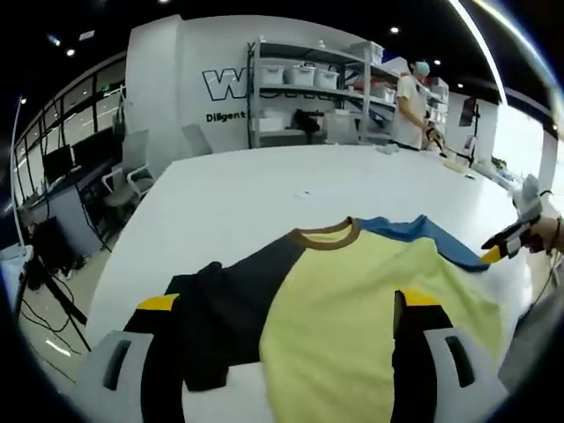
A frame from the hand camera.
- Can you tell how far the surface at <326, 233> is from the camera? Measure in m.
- roughly 0.334 metres
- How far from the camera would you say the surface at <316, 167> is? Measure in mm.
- roughly 669 millimetres
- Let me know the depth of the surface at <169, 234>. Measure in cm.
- roughly 32.4 centimetres
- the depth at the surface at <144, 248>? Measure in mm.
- roughly 284 millimetres
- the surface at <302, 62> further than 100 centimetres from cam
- yes
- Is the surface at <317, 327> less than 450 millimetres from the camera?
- yes
